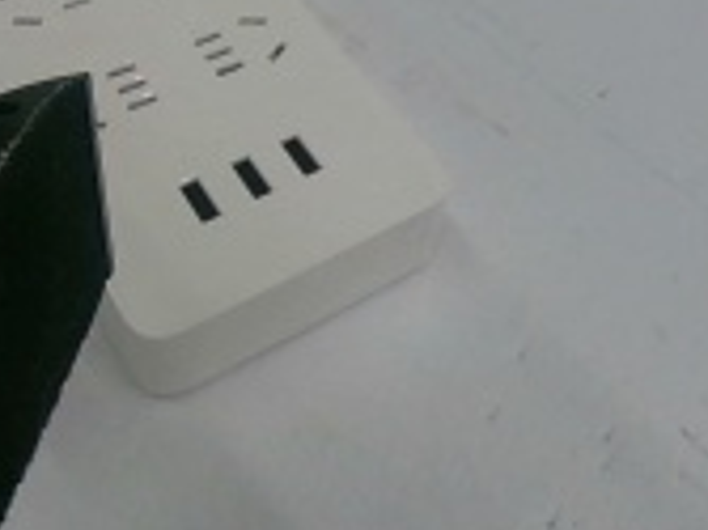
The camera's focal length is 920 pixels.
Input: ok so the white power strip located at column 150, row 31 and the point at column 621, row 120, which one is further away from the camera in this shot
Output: The point at column 621, row 120
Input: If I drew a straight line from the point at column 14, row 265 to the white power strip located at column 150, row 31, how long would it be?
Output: 171 mm
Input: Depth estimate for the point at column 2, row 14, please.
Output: 244 mm
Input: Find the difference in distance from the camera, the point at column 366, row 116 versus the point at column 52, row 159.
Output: 138 mm
